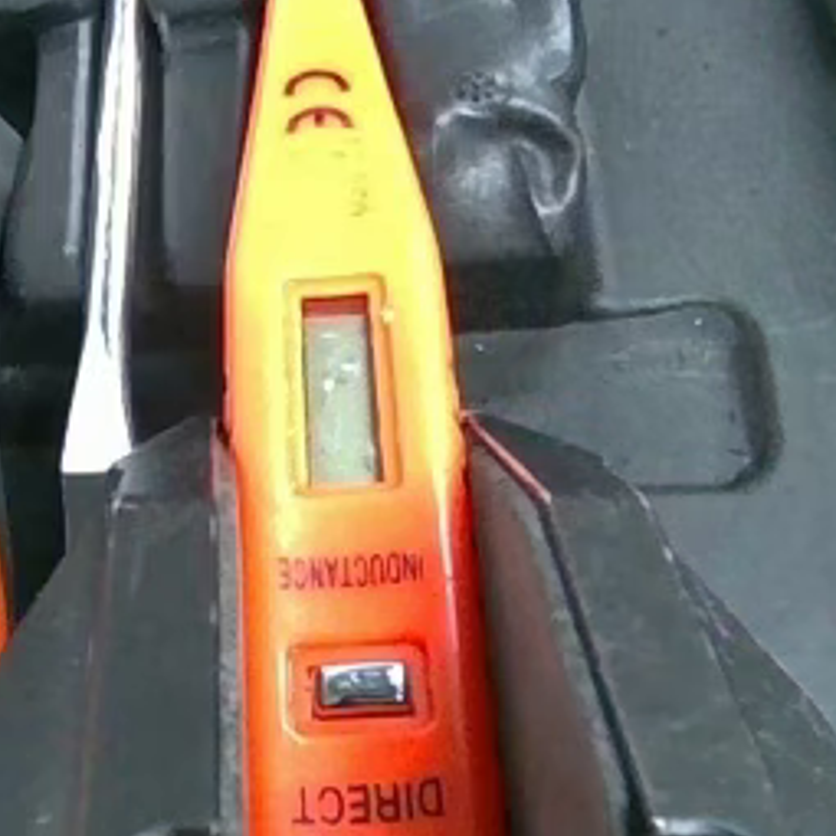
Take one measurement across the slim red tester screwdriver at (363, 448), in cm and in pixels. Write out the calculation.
Real span ≈ 1.6 cm
Opposite edges: (231, 453), (464, 445)
Span in the image = sqrt((464 - 231)^2 + (453 - 445)^2) = 233 px
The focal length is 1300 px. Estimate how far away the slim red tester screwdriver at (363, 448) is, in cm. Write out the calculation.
Depth = focal length * real span / span in the image = 1300 * 1.6 / 233 = 8.9 cm
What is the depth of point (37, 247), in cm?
12.4
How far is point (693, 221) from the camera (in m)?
0.13
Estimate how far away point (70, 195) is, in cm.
12.4
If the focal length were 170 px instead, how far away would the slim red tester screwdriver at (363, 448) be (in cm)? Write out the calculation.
Depth = focal length * real span / span in the image = 170 * 1.6 / 233 = 1.2 cm
